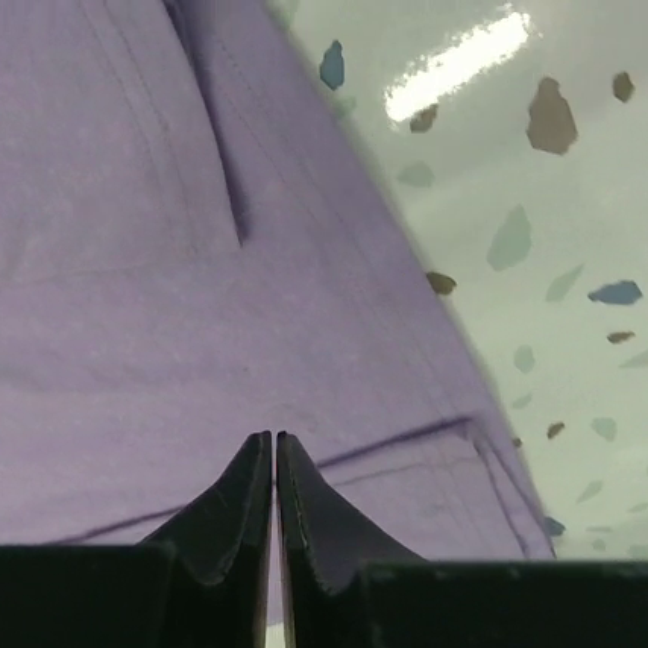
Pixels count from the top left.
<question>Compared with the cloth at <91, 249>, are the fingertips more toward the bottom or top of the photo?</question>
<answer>Bottom.</answer>
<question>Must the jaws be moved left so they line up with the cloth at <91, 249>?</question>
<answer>Yes.</answer>
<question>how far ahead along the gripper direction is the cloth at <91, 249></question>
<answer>Approximately 2.8 inches.</answer>
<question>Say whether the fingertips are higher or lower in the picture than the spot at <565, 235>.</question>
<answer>Lower.</answer>
